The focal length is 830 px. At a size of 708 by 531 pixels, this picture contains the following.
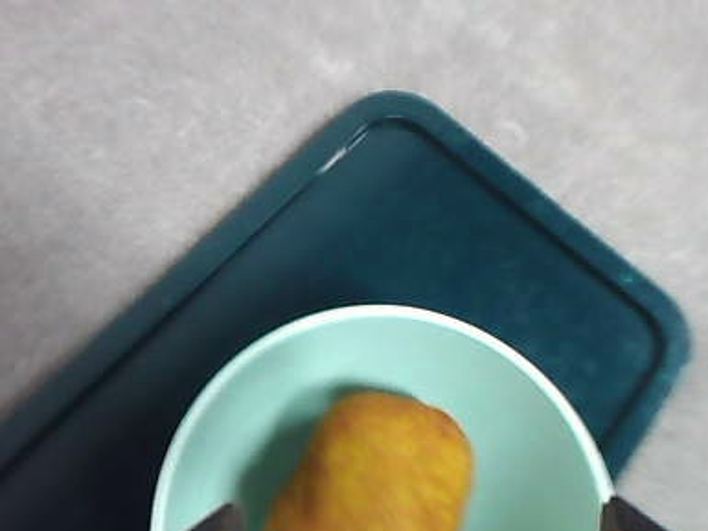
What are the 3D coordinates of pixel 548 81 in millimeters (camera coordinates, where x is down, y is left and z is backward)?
(-80, -84, -362)

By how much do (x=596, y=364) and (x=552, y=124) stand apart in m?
0.109

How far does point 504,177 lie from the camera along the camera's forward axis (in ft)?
1.082

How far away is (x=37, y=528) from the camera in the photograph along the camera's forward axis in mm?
250

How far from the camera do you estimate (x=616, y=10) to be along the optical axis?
0.387 m

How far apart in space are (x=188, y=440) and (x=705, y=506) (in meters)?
0.191

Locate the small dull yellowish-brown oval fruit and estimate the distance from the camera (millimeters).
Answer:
(370, 517), 220 millimeters

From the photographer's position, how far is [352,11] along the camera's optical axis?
36.0 centimetres

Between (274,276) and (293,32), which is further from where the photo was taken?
(293,32)

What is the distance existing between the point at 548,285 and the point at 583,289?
0.014 meters

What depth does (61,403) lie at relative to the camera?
0.875 ft

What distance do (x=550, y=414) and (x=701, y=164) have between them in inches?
6.90

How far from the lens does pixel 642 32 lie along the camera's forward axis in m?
0.385

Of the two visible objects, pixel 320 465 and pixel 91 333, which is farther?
pixel 91 333

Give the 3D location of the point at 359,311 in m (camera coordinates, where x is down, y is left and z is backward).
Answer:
(0.013, -0.002, -0.238)

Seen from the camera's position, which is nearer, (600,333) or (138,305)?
(138,305)

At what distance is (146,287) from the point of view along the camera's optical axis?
292 millimetres

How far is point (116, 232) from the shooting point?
300 millimetres
